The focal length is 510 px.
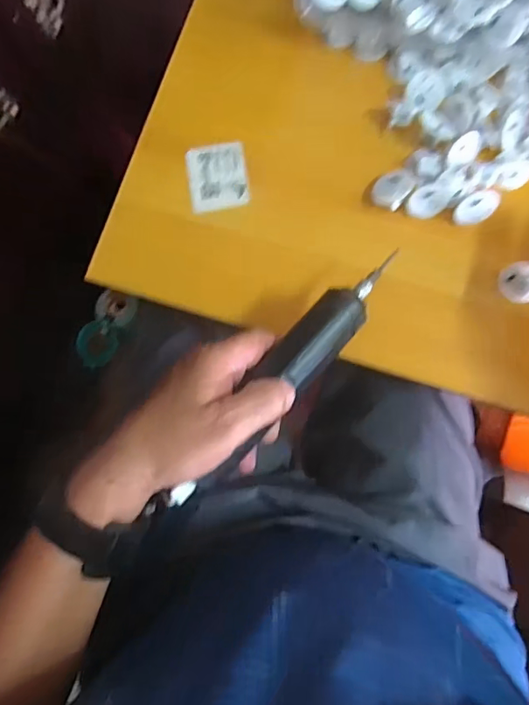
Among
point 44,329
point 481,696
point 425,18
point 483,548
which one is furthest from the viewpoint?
point 44,329

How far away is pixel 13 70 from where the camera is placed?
484 mm

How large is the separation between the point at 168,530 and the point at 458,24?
0.444 meters

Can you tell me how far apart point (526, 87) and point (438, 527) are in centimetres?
38.0

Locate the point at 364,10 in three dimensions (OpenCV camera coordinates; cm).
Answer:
(8.2, -28.3, 41.6)

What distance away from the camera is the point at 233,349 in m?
0.329

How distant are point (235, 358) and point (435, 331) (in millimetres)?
184

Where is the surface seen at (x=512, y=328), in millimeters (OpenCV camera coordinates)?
(202, -20, 409)

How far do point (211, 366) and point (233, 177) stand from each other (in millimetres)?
208

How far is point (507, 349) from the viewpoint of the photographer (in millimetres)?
409

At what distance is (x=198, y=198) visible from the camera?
44.3cm

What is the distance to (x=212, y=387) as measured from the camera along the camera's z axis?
302 mm

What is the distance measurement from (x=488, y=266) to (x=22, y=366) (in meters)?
0.505

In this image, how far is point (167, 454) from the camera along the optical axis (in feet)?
0.937

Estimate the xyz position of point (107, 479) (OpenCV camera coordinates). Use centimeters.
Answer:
(-8.7, 7.0, 28.4)

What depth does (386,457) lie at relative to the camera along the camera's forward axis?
454mm

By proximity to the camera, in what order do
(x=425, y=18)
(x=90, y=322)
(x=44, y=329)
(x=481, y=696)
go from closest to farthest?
(x=481, y=696)
(x=425, y=18)
(x=44, y=329)
(x=90, y=322)

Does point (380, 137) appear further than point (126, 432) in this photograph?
Yes

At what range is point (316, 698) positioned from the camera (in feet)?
0.801

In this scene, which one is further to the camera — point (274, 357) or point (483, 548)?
point (483, 548)

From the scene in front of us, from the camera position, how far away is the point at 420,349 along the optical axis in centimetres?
41.5

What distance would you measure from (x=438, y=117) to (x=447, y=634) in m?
0.385
